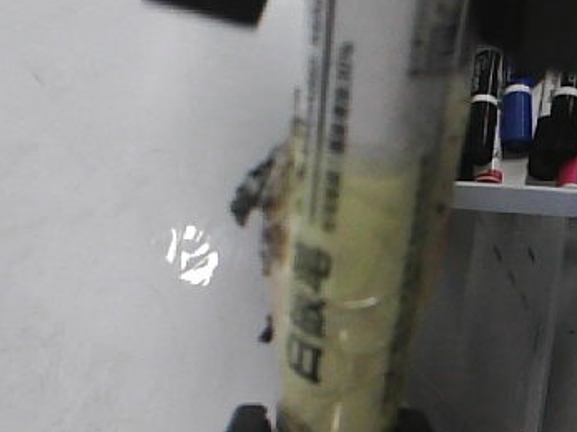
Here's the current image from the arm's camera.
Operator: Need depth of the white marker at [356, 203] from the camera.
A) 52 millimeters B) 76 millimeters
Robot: B) 76 millimeters
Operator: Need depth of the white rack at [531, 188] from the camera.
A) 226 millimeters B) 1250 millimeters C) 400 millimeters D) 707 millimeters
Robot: C) 400 millimeters
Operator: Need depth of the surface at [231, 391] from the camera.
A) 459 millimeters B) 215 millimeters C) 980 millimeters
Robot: B) 215 millimeters
